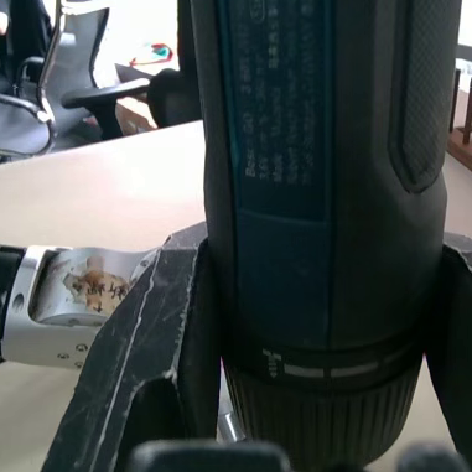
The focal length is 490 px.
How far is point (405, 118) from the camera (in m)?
0.06
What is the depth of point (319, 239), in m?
0.07
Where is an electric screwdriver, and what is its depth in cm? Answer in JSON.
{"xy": [351, 177], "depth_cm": 6.1}
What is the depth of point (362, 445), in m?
0.08
